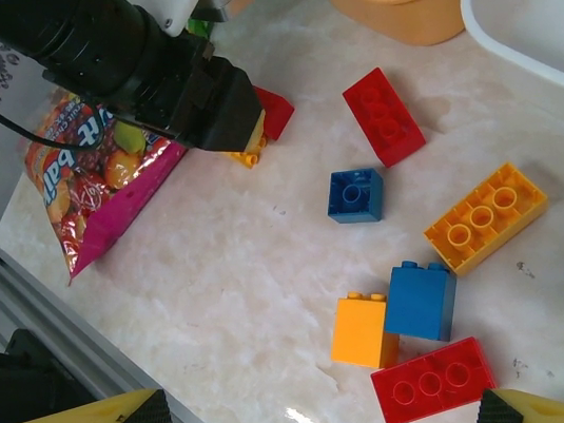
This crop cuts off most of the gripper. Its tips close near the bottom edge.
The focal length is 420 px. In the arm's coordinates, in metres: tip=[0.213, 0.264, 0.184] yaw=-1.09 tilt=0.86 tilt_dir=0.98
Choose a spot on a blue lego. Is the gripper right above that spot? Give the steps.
Blue lego: pixel (419, 300)
Spot straight below the gripper: (460, 388)
Error right in the picture ≈ -0.016 m
Error up in the picture ≈ 0.048 m
Picture right, in the arm's axes = (cos(yaw), sin(yaw)) = (cos(-1.09), sin(-1.09)) = (0.462, -0.887)
Picture up, in the arm's axes = (-sin(yaw), cos(yaw)) = (0.887, 0.462)
Move = error right × picture right + error up × picture up = -0.016 × (0.462, -0.887) + 0.048 × (0.887, 0.462) = (0.035, 0.036) m
New position = tip + move = (0.213, 0.264) + (0.035, 0.036) = (0.248, 0.300) m
Distance to move = √(0.035² + 0.036²) = 0.050 m
Lined up (within 0.02 m)? 0.050 ≥ 0.02, so no
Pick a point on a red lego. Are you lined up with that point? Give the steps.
Red lego: pixel (432, 380)
Spot straight below the gripper: (460, 388)
Error right in the picture ≈ -0.015 m
Error up in the picture ≈ 0.004 m
Picture right, in the arm's axes = (cos(yaw), sin(yaw)) = (cos(-1.09), sin(-1.09)) = (0.462, -0.887)
Picture up, in the arm's axes = (-sin(yaw), cos(yaw)) = (0.887, 0.462)
Move = error right × picture right + error up × picture up = -0.015 × (0.462, -0.887) + 0.004 × (0.887, 0.462) = (-0.003, 0.015) m
New position = tip + move = (0.213, 0.264) + (-0.003, 0.015) = (0.210, 0.279) m
Distance to move = √((-0.003)² + 0.015²) = 0.015 m
Lined up (within 0.02 m)? 0.015 < 0.02, so yes
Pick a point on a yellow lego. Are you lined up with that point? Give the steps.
Yellow lego: pixel (358, 329)
Spot straight below the gripper: (460, 388)
Error right in the picture ≈ -0.054 m
Error up in the picture ≈ 0.034 m
Picture right, in the arm's axes = (cos(yaw), sin(yaw)) = (cos(-1.09), sin(-1.09)) = (0.462, -0.887)
Picture up, in the arm's axes = (-sin(yaw), cos(yaw)) = (0.887, 0.462)
Move = error right × picture right + error up × picture up = -0.054 × (0.462, -0.887) + 0.034 × (0.887, 0.462) = (0.005, 0.064) m
New position = tip + move = (0.213, 0.264) + (0.005, 0.064) = (0.218, 0.328) m
Distance to move = √(0.005² + 0.064²) = 0.064 m
Lined up (within 0.02 m)? 0.064 ≥ 0.02, so no
